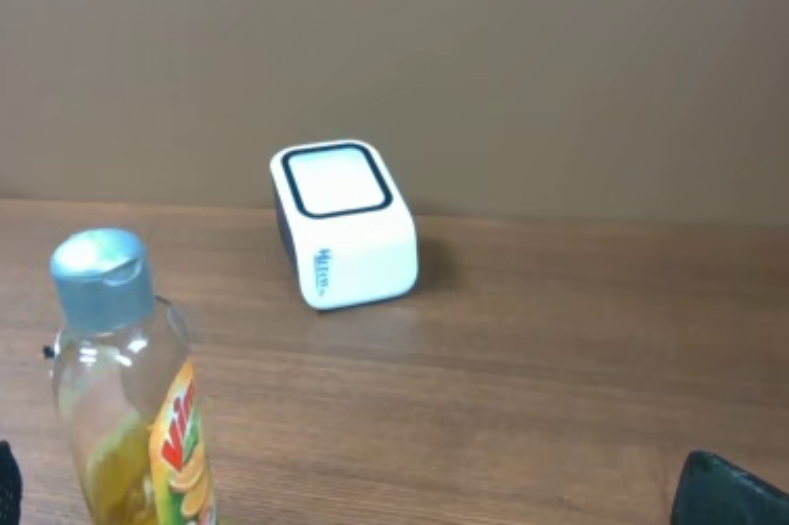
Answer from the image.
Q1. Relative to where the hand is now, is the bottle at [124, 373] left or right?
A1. left

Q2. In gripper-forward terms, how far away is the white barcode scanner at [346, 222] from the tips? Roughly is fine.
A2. 15 inches or so.

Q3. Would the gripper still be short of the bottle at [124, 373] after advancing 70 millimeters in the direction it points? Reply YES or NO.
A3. YES

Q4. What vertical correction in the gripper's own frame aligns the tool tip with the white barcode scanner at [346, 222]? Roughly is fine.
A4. It's 5 inches down in the gripper's frame.

